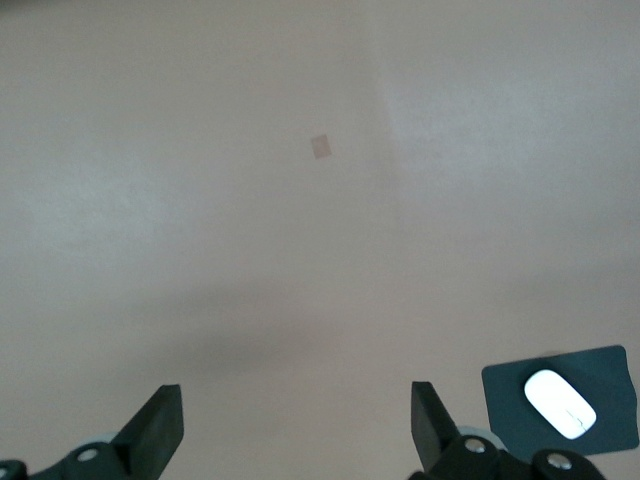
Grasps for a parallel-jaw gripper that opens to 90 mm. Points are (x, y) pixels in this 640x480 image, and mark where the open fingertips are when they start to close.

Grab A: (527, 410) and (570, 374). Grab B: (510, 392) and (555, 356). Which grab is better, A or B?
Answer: A

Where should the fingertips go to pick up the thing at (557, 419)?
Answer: [[533, 417], [577, 381]]

